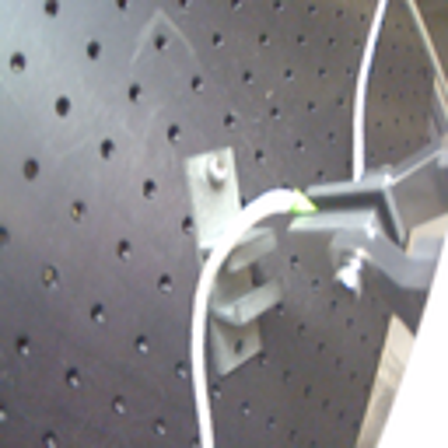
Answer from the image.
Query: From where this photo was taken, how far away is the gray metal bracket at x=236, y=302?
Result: 17.0 centimeters
